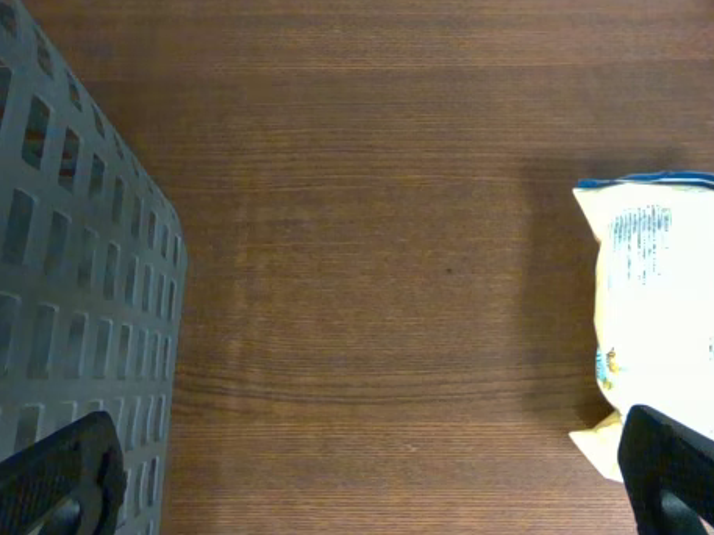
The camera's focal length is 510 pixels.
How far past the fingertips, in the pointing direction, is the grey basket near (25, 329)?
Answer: 7.3 cm
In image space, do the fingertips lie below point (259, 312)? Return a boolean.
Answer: True
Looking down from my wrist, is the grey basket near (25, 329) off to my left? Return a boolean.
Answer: True
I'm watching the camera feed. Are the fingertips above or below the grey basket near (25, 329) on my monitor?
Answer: Below
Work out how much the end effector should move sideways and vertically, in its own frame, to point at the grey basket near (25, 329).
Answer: Left: 11.8 cm; down: 2.6 cm
